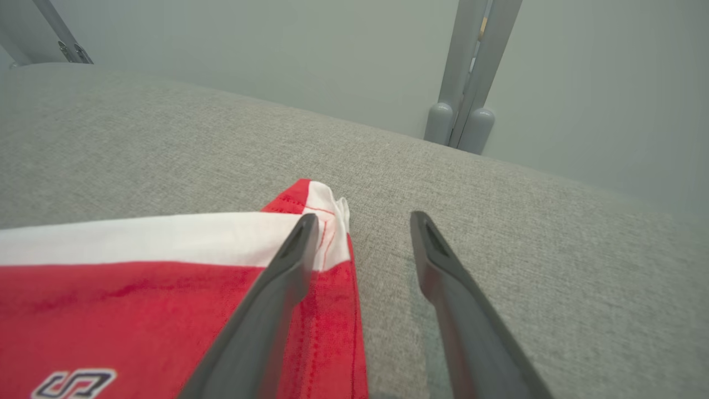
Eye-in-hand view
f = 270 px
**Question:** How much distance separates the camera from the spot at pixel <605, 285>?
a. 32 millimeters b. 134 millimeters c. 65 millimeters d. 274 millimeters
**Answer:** b. 134 millimeters

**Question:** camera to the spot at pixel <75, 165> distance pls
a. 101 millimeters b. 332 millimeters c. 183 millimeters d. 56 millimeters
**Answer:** c. 183 millimeters

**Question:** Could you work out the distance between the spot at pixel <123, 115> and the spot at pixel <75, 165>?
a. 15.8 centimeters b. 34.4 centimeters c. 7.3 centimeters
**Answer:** c. 7.3 centimeters

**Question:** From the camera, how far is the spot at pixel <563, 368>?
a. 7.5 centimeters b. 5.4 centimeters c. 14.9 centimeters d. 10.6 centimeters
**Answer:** d. 10.6 centimeters

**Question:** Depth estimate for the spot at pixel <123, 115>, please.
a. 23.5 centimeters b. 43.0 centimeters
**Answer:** a. 23.5 centimeters

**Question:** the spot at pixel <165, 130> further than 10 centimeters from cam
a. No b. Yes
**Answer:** b. Yes

